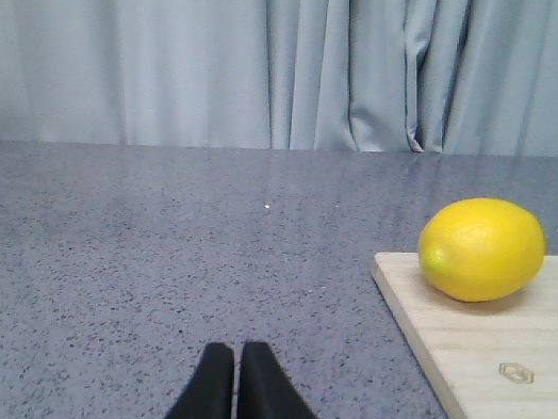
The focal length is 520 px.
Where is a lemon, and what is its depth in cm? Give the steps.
Pixel: (482, 245)
Endpoints: (481, 198), (481, 300)
Apparent size = 300 - 198 = 102 px
Real size ≈ 6.5 cm
Depth = focal length × real size / apparent size = 520 × 6.5 / 102 = 33.1 cm
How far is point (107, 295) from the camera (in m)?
0.371
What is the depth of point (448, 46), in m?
0.644
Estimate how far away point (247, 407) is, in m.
0.092
